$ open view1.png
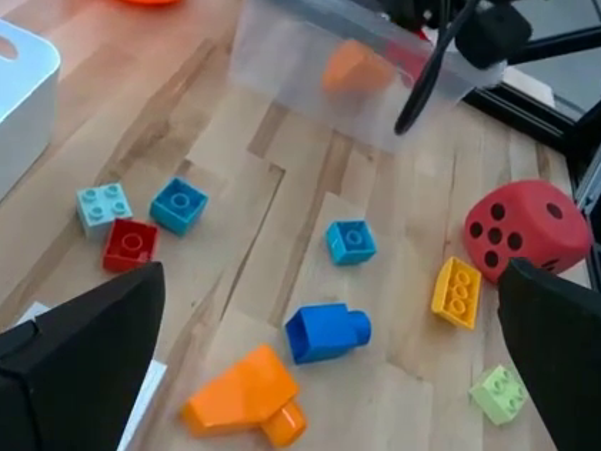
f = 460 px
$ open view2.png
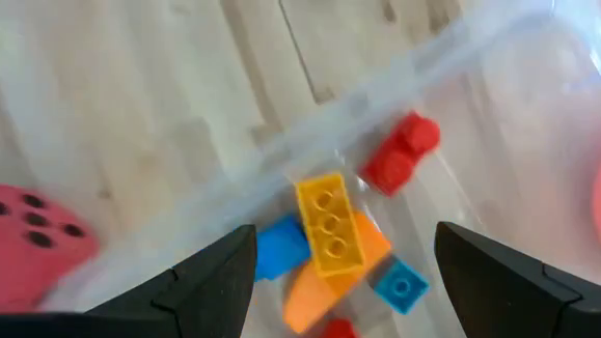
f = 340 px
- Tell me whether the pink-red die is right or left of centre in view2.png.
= left
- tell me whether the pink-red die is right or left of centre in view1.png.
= right
